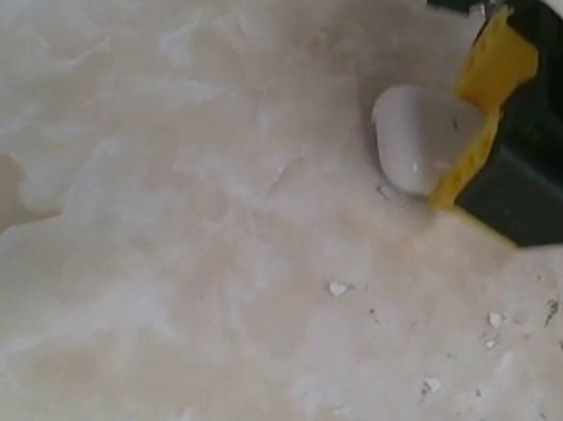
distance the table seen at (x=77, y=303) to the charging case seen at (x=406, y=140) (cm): 14.1
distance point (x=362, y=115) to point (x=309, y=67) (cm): 3.0
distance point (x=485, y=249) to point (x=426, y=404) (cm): 7.9
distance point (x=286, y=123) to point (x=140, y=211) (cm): 7.3
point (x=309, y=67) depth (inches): 12.0
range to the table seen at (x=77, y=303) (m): 0.227
